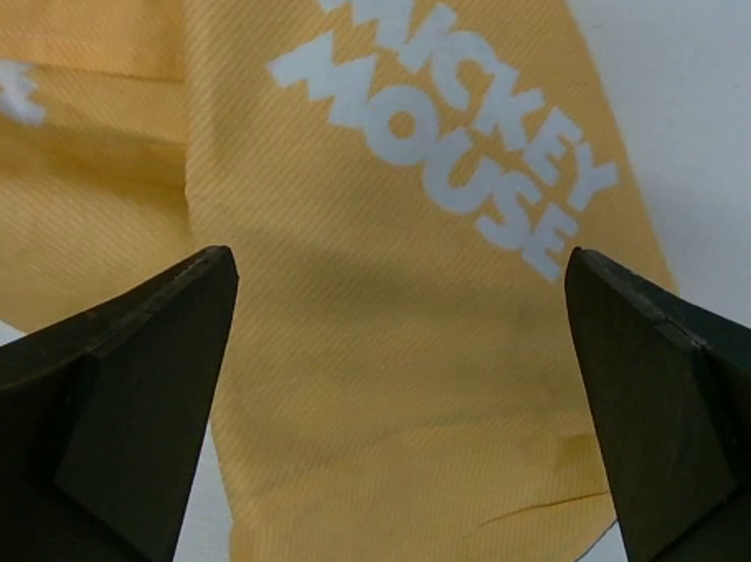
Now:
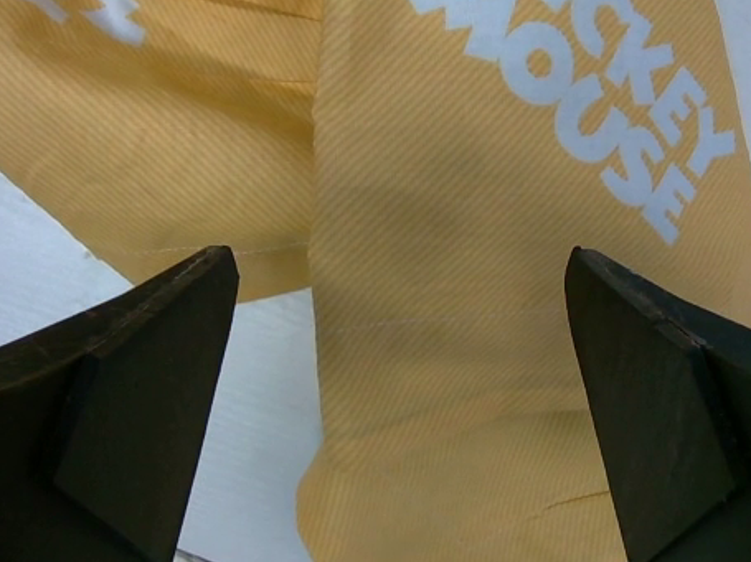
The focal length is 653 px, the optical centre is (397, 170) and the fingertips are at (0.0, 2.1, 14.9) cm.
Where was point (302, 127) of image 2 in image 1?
[184, 202]
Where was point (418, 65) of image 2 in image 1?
[284, 137]
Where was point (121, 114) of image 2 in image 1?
[12, 205]
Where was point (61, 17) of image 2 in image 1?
out of view
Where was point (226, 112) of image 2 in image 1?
[115, 191]
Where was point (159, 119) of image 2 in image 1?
[49, 206]
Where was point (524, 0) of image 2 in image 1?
[382, 66]
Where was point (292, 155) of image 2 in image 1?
[180, 228]
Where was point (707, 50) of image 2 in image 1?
[579, 88]
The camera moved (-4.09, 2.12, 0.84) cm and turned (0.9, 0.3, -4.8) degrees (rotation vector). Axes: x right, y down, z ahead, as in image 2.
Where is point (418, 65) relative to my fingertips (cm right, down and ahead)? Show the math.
Match in image 1: (284, 137)
Lens distortion: small
Without the rotation = (284, 137) rotated by (-0.9, -0.3, 4.8) degrees = (283, 138)
Disparity in x = 283 - 418 = -135 px
Pixels from centre = 283 - 397 = -114 px
Depth = (focal length * move right - pixels from centre * move ahead) / disparity = (653 * (-4.09) - (-114) * 0.84) / (-135) = (-2670.77 - (-95.76)) / (-135) = -2575.01 / (-135) = 19.1 cm
Right of the camera = (x - centre x) * depth / focal length = (418 - 397) * 19.1 / 653 = 0.6 cm
Down from the camera = (y - centre y) * depth / focal length = (65 - 170) * 19.1 / 653 = -3.1 cm
From the fingertips = (right, down, depth) - fingertips = (0.6, -3.1, 19.1) - (0.0, 2.1, 14.9) = (0.6, -5.2, 4.2) cm
Between the fingers? no
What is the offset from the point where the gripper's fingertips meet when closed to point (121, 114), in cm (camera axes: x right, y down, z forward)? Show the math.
Match in image 1: (12, 205)
Lens distortion: small
Without the rotation = (12, 205) rotated by (-0.9, -0.3, 4.8) degrees = (5, 183)
Disparity in x = 5 - 121 = -116 px
Pixels from centre = 5 - 397 = -392 px
Depth = (focal length * move right - pixels from centre * move ahead) / disparity = (653 * (-4.09) - (-392) * 0.84) / (-116) = (-2670.77 - (-329.28)) / (-116) = -2341.49 / (-116) = 20.2 cm
Right of the camera = (x - centre x) * depth / focal length = (121 - 397) * 20.2 / 653 = -8.5 cm
Down from the camera = (y - centre y) * depth / focal length = (114 - 170) * 20.2 / 653 = -1.7 cm
From the fingertips = (right, down, depth) - fingertips = (-8.5, -1.7, 20.2) - (0.0, 2.1, 14.9) = (-8.5, -3.8, 5.3) cm
Between the fingers? no
